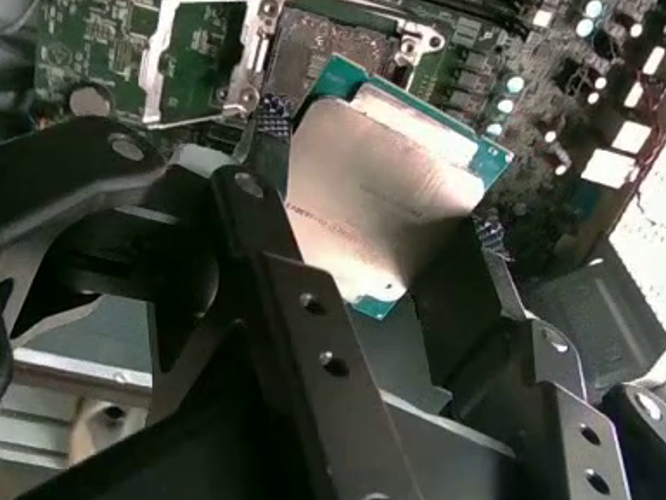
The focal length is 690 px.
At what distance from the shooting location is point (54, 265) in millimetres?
100

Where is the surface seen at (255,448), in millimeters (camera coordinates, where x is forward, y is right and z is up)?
(73, -8, -21)

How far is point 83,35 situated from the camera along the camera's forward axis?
33.4 centimetres

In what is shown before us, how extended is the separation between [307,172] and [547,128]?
0.254 m

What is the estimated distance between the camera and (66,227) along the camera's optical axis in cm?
9.1

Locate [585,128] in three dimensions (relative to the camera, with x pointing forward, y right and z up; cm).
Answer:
(36.2, 13.2, 6.4)

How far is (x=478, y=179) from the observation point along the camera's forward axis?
0.472 ft

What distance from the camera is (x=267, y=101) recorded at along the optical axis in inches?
5.61

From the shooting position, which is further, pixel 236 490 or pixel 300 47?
pixel 300 47

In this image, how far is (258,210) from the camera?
4.12 inches

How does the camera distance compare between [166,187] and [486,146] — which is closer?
[166,187]

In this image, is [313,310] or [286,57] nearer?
[313,310]

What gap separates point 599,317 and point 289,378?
290 millimetres

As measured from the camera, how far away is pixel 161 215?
0.337 ft

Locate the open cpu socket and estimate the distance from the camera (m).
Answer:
(322, 35), 0.334 m

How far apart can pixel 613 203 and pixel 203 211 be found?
0.304m

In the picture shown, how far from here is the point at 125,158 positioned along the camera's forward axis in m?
0.101
